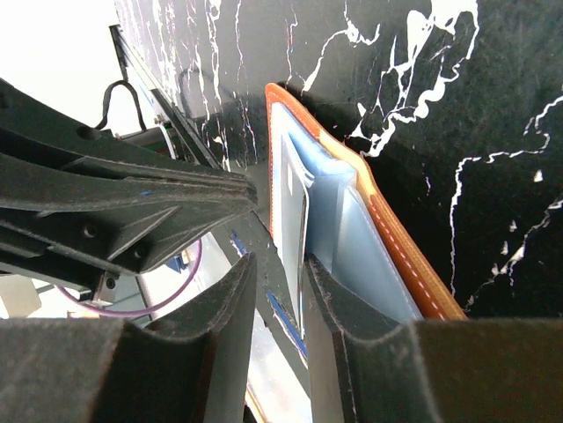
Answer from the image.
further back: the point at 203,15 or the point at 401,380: The point at 203,15
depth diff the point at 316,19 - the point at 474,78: 4 cm
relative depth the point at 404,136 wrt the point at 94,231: -5 cm
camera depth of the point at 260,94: 19 cm
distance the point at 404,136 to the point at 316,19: 6 cm
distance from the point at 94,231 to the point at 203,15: 15 cm
